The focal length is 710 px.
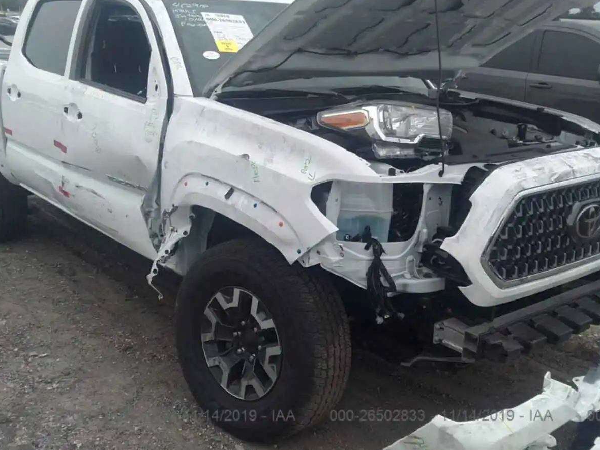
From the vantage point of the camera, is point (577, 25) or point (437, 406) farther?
point (577, 25)

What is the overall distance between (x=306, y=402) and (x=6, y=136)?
10.6ft

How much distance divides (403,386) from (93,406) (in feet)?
4.89

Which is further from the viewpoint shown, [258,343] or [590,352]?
[590,352]

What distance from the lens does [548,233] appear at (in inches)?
107

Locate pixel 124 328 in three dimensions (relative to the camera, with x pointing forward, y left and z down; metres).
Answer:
(4.14, 1.02, 0.60)

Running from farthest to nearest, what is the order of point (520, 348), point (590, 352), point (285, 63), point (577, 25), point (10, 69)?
point (577, 25) → point (10, 69) → point (590, 352) → point (285, 63) → point (520, 348)

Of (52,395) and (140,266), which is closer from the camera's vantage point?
(52,395)

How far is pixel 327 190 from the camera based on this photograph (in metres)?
2.60

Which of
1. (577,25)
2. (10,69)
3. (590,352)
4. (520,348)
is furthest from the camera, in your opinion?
(577,25)

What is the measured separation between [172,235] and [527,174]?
156 cm

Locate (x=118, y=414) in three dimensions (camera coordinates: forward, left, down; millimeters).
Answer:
(3245, 827, 864)

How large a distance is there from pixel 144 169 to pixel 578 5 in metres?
2.30

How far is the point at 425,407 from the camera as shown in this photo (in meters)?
3.33

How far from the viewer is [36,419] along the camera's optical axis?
3.20m

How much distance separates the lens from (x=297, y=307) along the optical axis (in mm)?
2618

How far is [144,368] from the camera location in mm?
3665

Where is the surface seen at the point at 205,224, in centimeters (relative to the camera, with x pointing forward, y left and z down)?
(323, 43, 0)

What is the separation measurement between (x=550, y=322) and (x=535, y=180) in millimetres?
580

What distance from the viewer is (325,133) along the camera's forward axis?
2782mm

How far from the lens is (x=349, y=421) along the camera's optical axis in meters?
3.22

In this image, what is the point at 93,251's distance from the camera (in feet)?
17.8

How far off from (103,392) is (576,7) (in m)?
3.03
